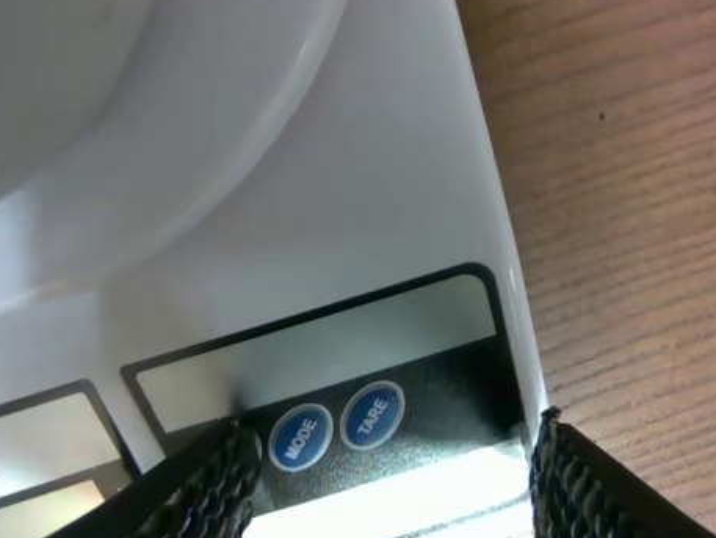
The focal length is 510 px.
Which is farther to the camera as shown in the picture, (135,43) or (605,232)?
(605,232)

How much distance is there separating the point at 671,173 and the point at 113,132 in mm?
110

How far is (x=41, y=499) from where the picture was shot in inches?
3.88

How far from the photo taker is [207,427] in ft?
0.314

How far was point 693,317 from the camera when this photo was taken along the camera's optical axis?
0.115 m

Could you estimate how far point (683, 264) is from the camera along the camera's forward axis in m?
0.113

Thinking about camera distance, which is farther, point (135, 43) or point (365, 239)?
point (365, 239)

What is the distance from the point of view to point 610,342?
0.380 feet

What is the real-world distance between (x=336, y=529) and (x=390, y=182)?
0.071 meters

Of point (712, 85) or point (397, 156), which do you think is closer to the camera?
point (397, 156)

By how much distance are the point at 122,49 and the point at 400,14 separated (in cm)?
4.1

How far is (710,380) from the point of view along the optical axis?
4.64 inches

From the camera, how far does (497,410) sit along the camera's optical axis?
0.323 feet

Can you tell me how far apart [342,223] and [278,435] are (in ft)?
0.139

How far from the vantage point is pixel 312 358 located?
93mm

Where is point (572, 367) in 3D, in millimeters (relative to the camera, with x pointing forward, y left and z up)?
(117, -51, -23)

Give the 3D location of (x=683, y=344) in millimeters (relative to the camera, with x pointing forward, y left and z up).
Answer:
(116, -79, -18)

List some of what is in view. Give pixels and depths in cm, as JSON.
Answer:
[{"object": "white scale", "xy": [364, 226], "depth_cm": 8.8}, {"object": "pale bowl", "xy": [82, 85], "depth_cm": 6.6}]
